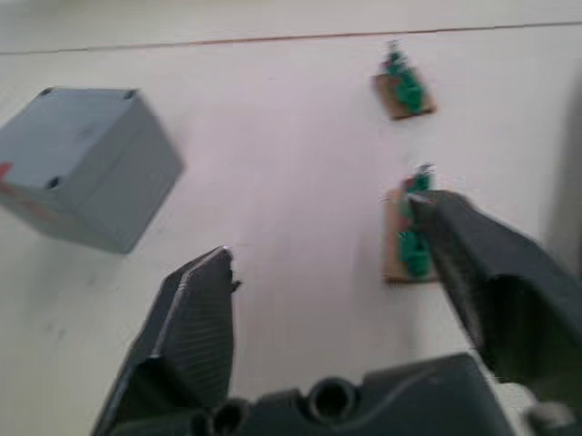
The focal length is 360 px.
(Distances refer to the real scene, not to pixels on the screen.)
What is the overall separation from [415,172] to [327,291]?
0.269 feet

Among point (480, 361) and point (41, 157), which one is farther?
point (41, 157)

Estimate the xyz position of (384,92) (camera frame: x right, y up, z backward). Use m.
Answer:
(0.059, 0.077, -0.222)

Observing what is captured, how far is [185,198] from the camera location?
0.20m

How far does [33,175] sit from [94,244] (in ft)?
0.16

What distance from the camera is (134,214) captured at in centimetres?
18.9

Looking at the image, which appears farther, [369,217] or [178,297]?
[369,217]

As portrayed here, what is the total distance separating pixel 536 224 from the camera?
0.522 ft

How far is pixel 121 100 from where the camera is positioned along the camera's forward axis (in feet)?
0.59

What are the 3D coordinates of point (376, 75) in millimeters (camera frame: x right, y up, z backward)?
(57, 92, -233)

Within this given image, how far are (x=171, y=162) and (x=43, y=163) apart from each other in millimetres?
65

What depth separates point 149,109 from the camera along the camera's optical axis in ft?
0.61

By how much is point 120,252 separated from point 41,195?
4.9cm

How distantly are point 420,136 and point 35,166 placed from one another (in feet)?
0.64

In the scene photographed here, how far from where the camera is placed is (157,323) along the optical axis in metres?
0.07

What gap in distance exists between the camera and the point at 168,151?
0.20 m

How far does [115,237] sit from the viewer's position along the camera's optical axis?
0.594ft

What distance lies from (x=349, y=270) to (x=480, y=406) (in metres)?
0.10

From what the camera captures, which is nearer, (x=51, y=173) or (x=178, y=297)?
(x=178, y=297)

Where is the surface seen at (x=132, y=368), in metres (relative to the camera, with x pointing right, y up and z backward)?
(-0.028, -0.027, -0.063)

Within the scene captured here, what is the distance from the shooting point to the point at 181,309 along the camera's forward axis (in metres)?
0.07
